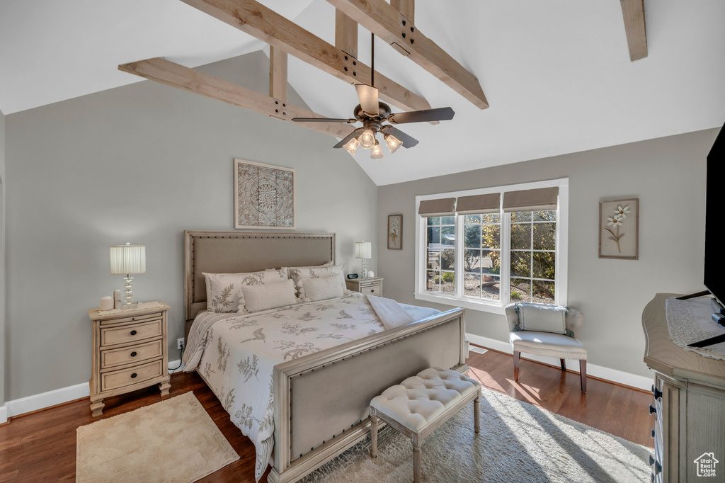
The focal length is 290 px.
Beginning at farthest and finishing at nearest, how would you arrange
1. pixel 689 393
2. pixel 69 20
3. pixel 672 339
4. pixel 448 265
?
1. pixel 448 265
2. pixel 69 20
3. pixel 672 339
4. pixel 689 393

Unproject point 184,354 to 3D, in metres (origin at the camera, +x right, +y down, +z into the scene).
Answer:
(-1.84, 1.17, 3.00)

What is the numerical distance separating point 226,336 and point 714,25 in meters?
4.06

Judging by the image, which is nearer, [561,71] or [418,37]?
[418,37]

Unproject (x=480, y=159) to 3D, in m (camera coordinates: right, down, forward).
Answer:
(1.56, -1.08, 3.84)

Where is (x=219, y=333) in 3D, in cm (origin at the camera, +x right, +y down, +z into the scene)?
(-120, 77, 243)

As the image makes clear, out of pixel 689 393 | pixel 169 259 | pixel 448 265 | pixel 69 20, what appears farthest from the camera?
pixel 448 265

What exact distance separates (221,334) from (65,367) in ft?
4.96

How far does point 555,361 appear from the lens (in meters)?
3.30

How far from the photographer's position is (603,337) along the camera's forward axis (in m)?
3.01

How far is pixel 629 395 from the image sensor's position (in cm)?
269

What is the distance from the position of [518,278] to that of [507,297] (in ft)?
0.90

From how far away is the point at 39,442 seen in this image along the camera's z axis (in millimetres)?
2041

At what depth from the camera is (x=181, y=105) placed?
3145 mm

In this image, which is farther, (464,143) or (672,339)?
(464,143)

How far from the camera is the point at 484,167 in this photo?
12.7ft

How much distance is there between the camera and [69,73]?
199 cm

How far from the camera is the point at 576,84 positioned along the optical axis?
2578 millimetres

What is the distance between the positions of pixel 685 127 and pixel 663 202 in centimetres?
65

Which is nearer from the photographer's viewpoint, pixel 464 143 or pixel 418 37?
pixel 418 37

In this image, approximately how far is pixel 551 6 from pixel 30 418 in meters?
5.13

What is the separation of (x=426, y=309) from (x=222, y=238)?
2.42 m

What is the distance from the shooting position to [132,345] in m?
2.48
